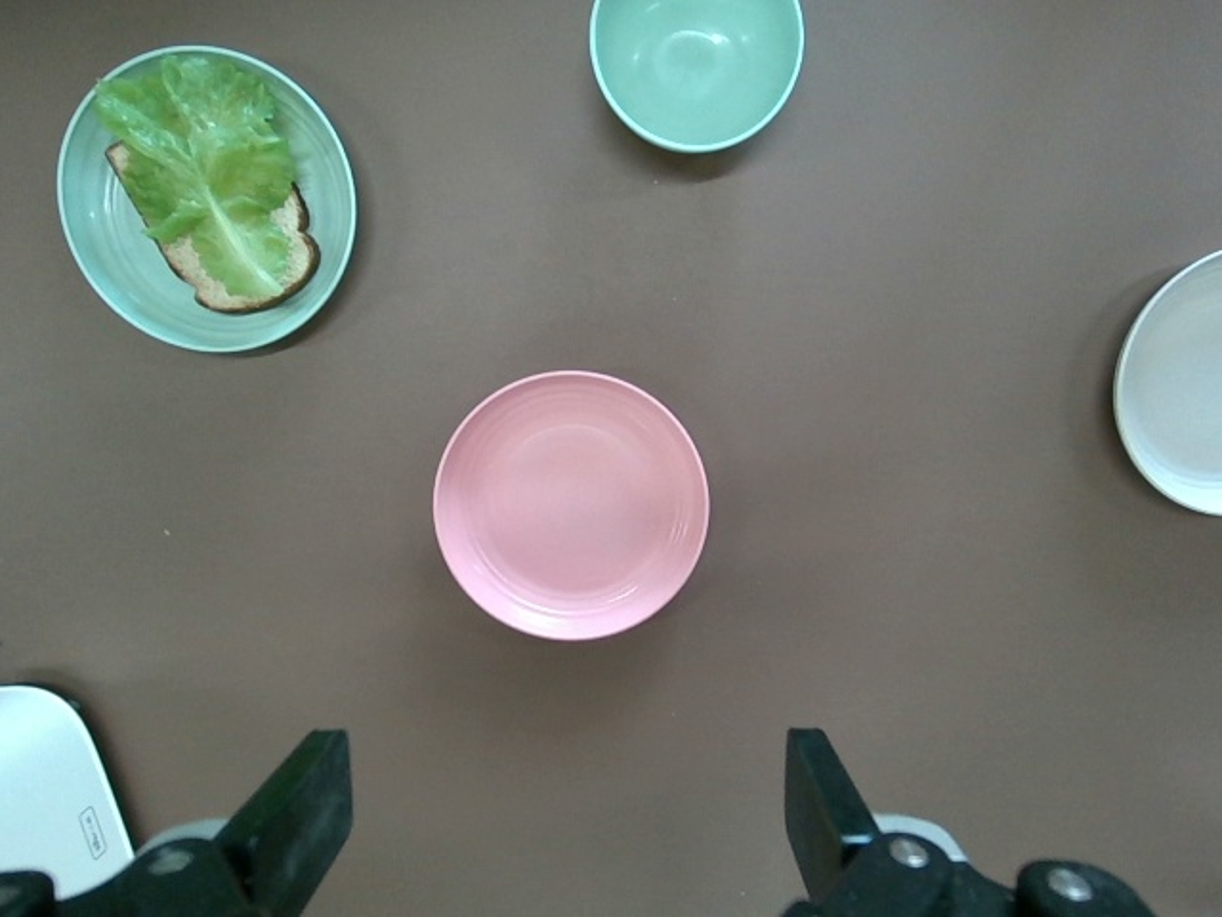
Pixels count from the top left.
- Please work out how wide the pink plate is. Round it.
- 8 in
